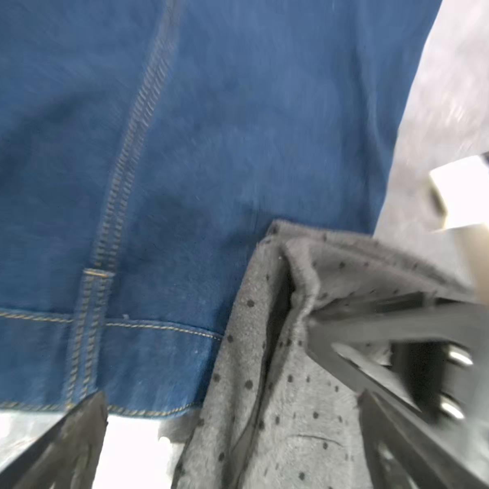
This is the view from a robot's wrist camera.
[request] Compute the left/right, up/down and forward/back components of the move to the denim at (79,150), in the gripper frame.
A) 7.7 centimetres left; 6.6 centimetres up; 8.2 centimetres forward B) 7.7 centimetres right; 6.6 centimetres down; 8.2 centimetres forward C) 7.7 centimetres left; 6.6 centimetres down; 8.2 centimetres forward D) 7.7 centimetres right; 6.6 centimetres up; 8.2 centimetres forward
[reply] A
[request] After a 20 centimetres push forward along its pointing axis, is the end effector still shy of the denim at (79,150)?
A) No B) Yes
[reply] A
